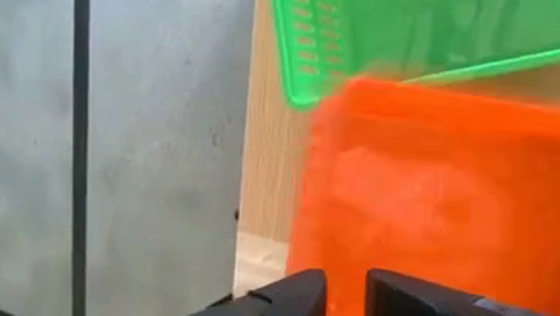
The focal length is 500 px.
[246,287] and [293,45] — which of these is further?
[246,287]

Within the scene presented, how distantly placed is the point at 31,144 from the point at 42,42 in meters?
0.363

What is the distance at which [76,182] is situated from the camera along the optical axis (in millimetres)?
1766

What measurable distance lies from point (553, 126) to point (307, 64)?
0.386 ft

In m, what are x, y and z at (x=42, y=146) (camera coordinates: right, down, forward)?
(-0.846, -0.038, 1.828)

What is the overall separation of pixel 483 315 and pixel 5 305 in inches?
91.78

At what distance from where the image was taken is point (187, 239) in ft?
5.115

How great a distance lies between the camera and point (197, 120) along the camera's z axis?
150.8 centimetres

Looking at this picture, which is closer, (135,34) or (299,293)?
(299,293)

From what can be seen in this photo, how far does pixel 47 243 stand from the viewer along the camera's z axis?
1.863 m

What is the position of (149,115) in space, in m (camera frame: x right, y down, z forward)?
(-0.404, -0.128, 1.592)

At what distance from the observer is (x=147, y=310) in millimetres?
1662

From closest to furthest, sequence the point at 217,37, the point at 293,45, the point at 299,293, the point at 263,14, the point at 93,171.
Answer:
1. the point at 299,293
2. the point at 293,45
3. the point at 263,14
4. the point at 217,37
5. the point at 93,171

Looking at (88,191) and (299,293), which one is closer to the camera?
(299,293)

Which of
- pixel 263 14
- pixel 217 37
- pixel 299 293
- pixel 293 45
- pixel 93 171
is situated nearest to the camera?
pixel 299 293

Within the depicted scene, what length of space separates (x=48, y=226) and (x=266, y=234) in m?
1.760

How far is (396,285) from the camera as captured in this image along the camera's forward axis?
87 millimetres

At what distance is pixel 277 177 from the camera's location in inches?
12.28

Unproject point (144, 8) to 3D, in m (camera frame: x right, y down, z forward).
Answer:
(-0.404, -0.443, 1.565)

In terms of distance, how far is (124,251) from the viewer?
1690mm

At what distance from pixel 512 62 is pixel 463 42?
2.41 inches

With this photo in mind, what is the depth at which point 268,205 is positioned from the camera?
1.037ft

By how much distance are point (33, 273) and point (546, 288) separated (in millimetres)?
2026
